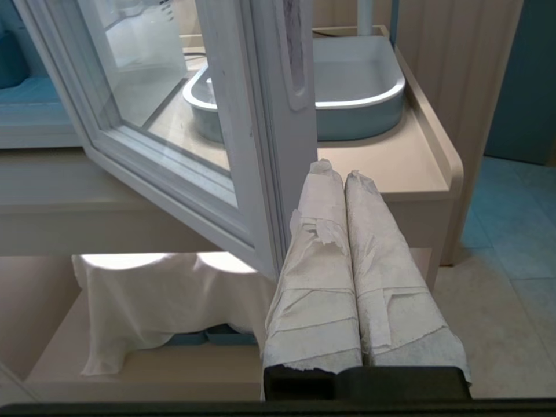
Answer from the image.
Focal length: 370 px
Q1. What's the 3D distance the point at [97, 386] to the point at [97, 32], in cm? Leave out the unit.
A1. 72.8

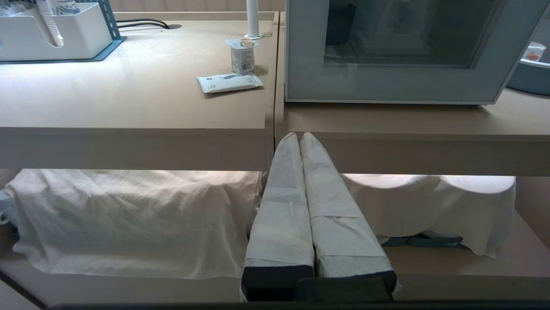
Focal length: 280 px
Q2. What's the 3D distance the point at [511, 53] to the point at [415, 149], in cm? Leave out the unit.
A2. 20.5

